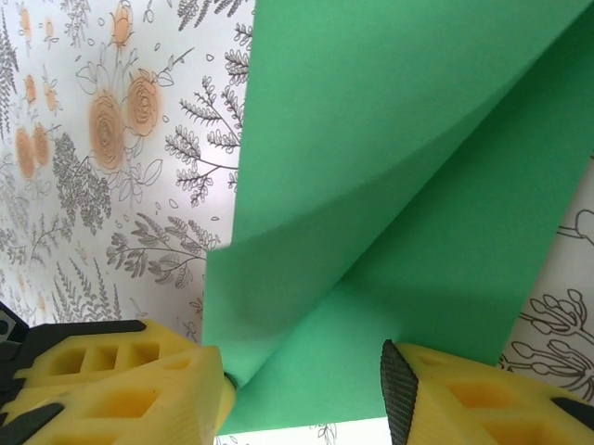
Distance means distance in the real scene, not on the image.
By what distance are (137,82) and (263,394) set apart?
145mm

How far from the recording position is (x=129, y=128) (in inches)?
6.95

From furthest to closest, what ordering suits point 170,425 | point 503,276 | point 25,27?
point 25,27
point 503,276
point 170,425

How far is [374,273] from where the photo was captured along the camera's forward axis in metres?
0.09

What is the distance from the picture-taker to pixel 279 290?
11.4cm

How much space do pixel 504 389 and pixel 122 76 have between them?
19.3 centimetres

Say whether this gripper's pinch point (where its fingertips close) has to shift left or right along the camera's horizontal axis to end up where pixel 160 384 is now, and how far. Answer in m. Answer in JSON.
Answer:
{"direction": "left", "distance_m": 0.028}

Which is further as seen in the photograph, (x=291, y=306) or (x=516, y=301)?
(x=291, y=306)

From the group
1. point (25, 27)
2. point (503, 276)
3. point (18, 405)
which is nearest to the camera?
point (503, 276)

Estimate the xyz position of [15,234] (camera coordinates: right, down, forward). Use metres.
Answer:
(-0.269, 0.011, 0.339)

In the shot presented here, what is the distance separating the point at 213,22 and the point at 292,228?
82 millimetres

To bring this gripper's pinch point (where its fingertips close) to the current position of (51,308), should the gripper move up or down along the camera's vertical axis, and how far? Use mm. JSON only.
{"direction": "down", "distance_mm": 37}

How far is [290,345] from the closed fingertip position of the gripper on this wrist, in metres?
0.02

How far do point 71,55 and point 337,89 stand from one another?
19.3 cm

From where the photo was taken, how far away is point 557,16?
0.209 feet

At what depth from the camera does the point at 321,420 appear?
12.0 centimetres

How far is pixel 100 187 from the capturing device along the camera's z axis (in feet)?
0.68

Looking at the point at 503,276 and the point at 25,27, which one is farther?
the point at 25,27

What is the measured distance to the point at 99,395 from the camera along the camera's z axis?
6.5 cm

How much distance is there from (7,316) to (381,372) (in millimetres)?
156

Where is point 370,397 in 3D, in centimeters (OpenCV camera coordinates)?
(2.1, 5.1, 10.6)

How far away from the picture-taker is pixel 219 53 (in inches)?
5.08

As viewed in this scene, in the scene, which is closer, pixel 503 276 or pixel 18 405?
pixel 503 276

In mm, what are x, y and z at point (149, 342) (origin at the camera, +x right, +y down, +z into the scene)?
(-54, 44, 130)

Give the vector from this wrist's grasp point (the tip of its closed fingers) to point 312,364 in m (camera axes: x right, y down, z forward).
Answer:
(0.003, 0.009, 0.021)

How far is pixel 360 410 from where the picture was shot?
0.11 meters
